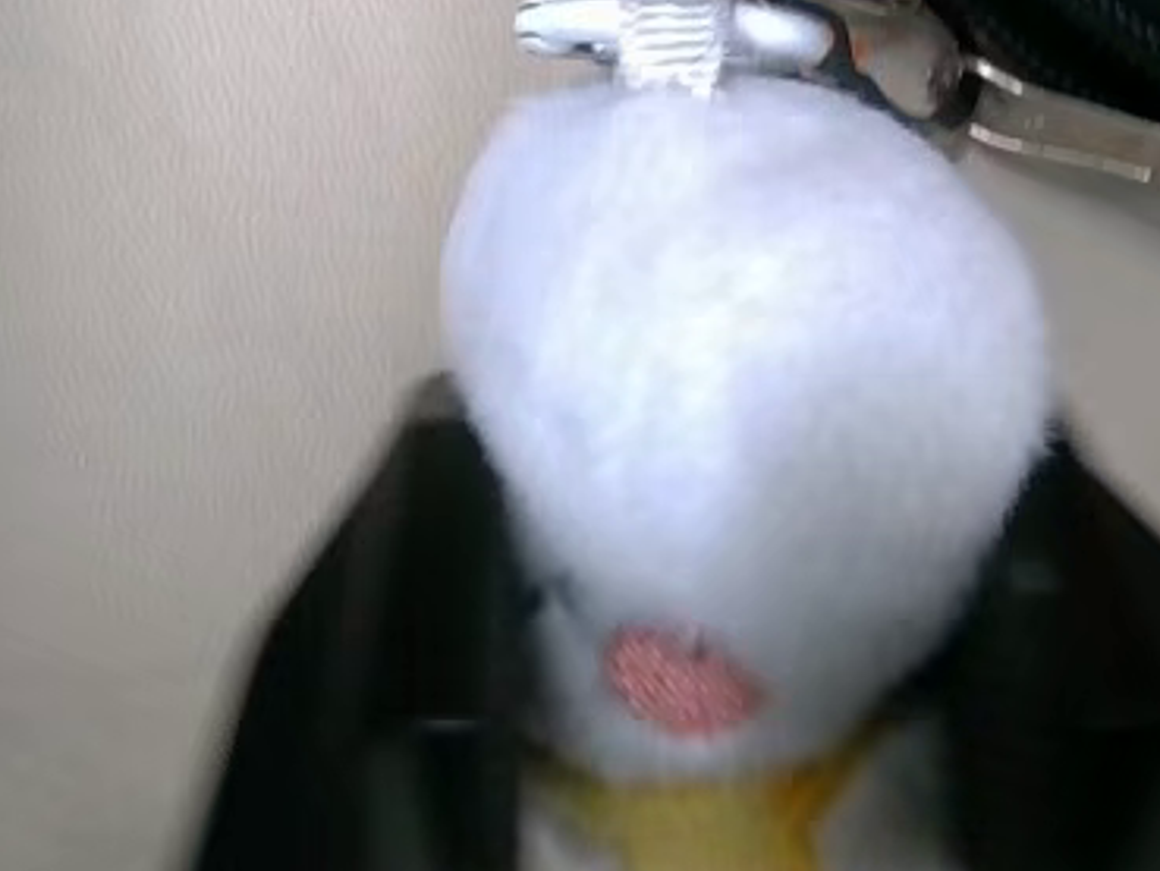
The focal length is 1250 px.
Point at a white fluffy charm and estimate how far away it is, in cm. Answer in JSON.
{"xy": [749, 328], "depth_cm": 6.6}
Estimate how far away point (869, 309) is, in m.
0.07
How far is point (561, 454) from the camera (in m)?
0.07
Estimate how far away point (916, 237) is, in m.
0.07
